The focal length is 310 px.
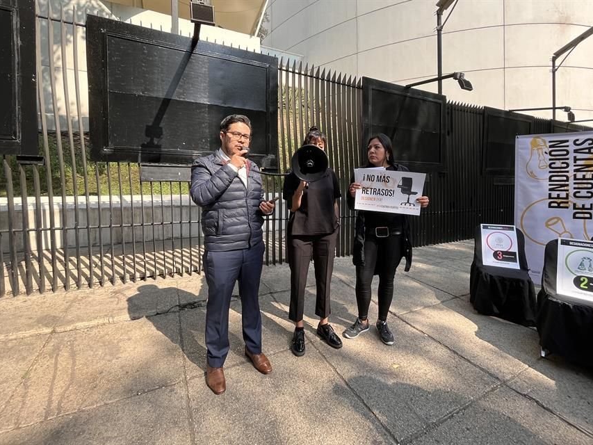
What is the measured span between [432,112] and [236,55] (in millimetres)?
4645

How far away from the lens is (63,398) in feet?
7.32

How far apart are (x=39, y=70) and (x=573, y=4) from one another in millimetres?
21544

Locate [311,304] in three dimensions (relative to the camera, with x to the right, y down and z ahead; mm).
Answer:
(197, 1056, 3948)

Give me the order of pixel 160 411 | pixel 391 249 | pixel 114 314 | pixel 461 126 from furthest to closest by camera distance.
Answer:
pixel 461 126 → pixel 114 314 → pixel 391 249 → pixel 160 411

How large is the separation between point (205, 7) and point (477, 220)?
26.1 feet

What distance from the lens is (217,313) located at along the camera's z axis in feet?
7.63

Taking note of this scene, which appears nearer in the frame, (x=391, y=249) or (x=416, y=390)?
(x=416, y=390)

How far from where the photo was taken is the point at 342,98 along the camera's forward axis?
5.87 metres

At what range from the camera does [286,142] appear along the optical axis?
218 inches

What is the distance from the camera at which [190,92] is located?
4513 mm

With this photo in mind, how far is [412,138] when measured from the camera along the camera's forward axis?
263 inches

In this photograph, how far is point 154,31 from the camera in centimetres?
421

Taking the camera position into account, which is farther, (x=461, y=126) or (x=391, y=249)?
(x=461, y=126)

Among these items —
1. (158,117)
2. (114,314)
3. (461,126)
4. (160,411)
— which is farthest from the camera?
(461,126)

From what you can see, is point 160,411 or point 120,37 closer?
point 160,411

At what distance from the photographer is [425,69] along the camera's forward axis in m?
16.6

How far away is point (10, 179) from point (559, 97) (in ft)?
67.3

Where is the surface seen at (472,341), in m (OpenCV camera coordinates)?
(1.76, 1.19, 3.08)

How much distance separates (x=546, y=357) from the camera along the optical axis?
276 cm

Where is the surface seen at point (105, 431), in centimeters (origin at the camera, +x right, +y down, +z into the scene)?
(-120, 132, 195)

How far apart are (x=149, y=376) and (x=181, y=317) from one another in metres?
1.08

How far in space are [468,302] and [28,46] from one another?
6.32 metres
